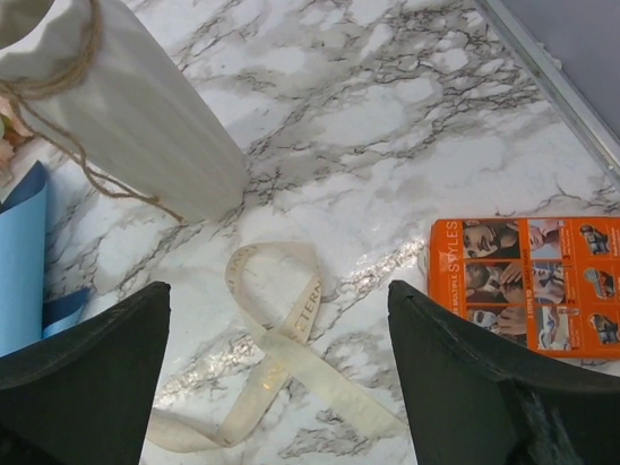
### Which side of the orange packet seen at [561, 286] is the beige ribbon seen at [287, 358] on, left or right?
left

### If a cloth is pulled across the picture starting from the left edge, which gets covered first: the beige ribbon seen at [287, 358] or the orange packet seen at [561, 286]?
the beige ribbon

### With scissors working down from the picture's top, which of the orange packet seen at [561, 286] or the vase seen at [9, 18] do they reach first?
the vase

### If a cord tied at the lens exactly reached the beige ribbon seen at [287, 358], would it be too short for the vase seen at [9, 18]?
no

